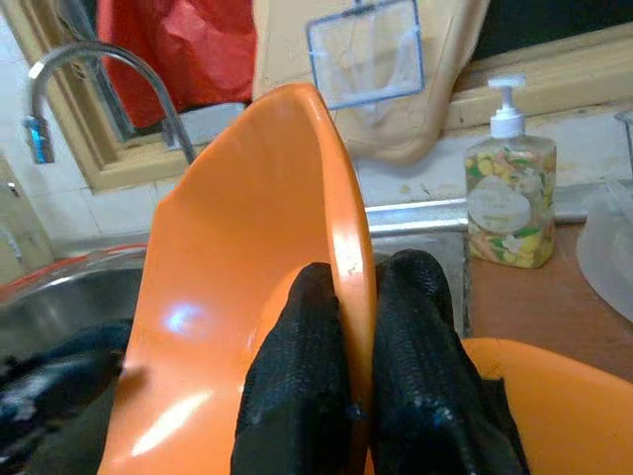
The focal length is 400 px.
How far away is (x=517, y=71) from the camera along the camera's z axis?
478mm

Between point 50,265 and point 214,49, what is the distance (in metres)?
0.536

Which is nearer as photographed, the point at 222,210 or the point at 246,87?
the point at 222,210

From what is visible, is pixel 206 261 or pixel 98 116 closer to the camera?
pixel 206 261

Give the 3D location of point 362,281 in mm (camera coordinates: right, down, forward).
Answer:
(9, 9, 75)

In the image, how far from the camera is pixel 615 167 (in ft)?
1.456

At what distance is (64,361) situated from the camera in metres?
0.205

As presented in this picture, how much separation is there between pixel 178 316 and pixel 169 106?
1.385 feet

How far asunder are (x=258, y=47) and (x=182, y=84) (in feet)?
0.576

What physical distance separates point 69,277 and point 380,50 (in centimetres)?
63.3

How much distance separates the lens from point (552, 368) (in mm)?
221

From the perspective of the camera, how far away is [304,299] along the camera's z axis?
0.074 metres

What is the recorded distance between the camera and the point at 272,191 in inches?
7.18

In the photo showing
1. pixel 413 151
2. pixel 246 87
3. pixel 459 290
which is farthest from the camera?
pixel 246 87

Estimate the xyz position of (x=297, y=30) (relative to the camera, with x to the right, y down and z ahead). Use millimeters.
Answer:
(-23, -259, 503)

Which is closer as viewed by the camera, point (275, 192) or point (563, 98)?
point (275, 192)

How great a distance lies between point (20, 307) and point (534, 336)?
2.535 feet

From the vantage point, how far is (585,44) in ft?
1.504

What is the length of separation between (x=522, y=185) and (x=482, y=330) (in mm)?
138

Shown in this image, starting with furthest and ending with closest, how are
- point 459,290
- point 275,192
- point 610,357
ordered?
point 459,290
point 610,357
point 275,192

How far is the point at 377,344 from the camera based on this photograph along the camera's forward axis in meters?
0.066

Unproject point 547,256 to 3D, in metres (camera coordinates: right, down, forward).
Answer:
(0.231, 0.022, 0.395)

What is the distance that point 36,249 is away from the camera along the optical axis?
827mm
